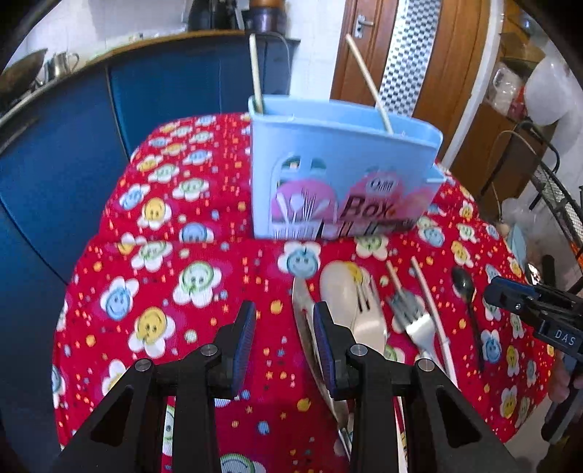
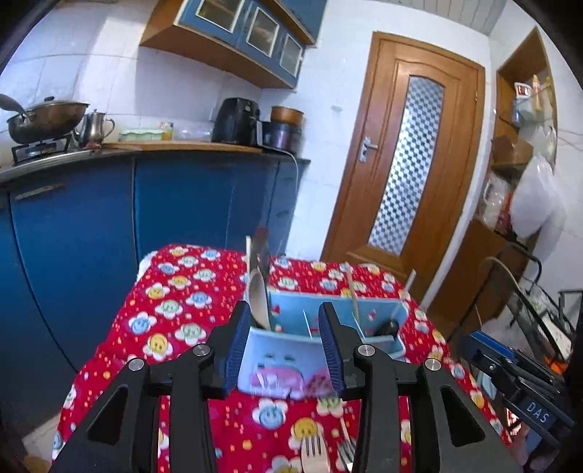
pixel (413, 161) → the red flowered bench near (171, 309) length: 1530 mm.
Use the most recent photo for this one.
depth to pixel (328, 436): 178 mm.
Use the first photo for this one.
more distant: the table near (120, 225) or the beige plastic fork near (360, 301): The table.
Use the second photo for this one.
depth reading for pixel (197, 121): 1120 mm.
